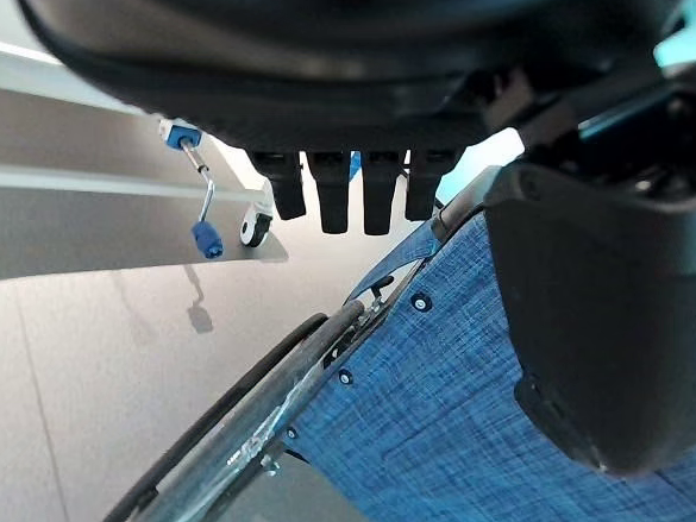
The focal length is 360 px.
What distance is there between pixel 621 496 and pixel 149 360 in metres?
0.703

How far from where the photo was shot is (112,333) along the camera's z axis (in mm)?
673

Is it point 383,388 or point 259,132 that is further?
point 383,388

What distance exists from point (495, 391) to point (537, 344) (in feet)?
0.676

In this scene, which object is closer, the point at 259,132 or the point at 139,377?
the point at 259,132

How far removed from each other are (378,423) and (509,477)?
10.5cm

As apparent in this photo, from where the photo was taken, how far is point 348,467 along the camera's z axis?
33.8cm

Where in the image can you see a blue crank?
[208,239]

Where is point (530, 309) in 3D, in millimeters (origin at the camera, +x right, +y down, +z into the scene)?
(31, 8, 60)

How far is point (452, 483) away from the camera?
280mm

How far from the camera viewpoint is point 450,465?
0.277m

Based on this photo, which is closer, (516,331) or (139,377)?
(516,331)

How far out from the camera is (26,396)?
559 mm

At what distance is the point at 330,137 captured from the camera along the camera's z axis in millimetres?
76

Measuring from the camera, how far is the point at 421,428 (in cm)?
28.2

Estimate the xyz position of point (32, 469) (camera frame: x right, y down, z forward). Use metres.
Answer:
(-0.424, 0.281, 0.503)

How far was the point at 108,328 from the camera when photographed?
2.219 feet

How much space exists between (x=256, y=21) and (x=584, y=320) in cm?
6.0
